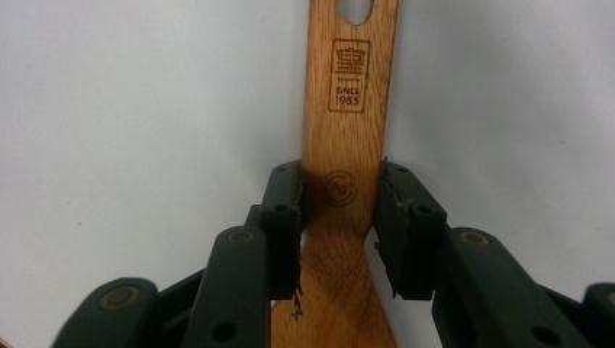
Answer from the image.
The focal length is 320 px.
Input: Is it more than 80 millimeters from the camera to pixel 596,64?
Output: yes
Input: What's the camera depth reading for pixel 79,260?
Output: The camera is 116 millimeters from pixel 79,260.
Input: nearer the camera? the wooden spatula @ 348,138 or pixel 544,271
(Use "not visible" if it's out of view.)
Output: It's the wooden spatula @ 348,138.
